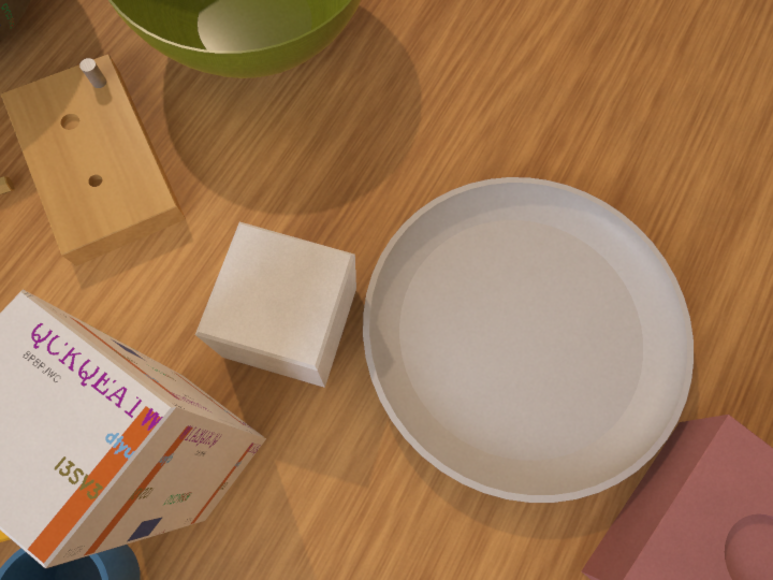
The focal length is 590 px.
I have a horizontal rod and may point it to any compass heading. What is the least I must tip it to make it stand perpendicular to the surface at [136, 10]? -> 31°
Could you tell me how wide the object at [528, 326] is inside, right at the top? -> 15.6 cm
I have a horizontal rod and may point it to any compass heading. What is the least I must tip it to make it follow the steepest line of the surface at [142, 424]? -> 0°
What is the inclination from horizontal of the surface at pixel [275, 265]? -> 0°
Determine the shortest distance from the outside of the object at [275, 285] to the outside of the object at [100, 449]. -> 1.8 cm
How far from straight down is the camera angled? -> 17°
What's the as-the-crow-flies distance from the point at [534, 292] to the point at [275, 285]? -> 13.6 cm
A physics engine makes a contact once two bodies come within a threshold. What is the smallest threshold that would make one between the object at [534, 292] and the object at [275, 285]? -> 0.7 cm
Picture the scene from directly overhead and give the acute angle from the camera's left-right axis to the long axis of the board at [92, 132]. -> 63°
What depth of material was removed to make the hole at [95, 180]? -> 0.5 cm
